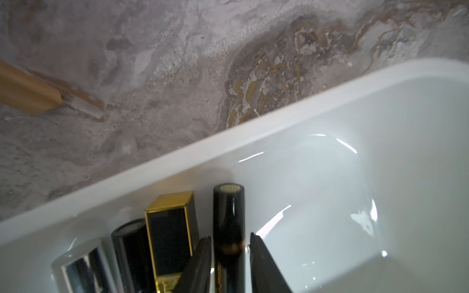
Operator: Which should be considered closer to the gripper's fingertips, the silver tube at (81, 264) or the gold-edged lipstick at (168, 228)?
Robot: the gold-edged lipstick
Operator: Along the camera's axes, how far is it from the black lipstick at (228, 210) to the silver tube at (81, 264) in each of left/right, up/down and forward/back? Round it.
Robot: 8 cm to the left, 3 cm down, 0 cm back
